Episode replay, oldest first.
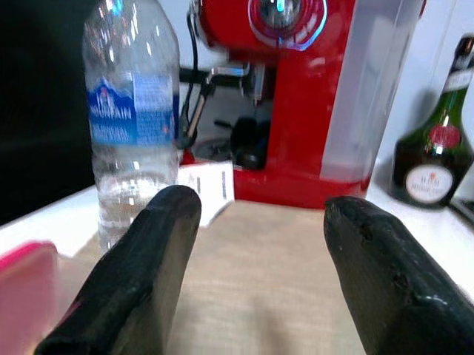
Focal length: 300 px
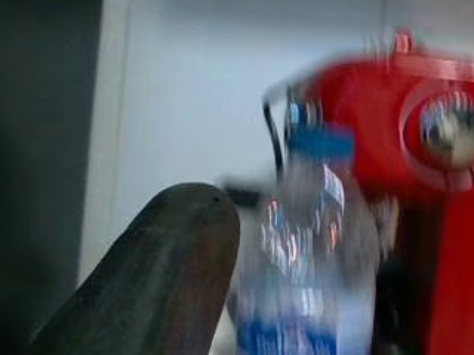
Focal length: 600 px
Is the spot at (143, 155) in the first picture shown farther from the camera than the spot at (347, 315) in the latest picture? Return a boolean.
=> false
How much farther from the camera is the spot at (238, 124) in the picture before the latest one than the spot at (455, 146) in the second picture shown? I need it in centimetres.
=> 15.0cm
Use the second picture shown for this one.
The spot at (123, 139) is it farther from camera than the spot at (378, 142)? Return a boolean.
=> true
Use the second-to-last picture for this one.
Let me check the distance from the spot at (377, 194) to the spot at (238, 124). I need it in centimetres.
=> 26.7cm
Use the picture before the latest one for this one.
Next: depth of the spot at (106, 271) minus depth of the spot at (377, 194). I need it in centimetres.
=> -42.3cm
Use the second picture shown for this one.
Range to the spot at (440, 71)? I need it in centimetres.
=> 40.8cm
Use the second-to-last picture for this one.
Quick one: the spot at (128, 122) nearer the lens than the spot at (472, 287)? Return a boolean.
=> true
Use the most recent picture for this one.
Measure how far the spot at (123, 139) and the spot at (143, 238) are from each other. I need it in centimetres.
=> 65.1cm
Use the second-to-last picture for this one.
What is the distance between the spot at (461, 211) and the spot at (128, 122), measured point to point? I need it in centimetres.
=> 47.3cm
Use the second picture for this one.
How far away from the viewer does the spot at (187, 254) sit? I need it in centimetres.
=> 7.5cm
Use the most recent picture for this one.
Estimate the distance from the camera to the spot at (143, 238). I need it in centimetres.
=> 7.7cm
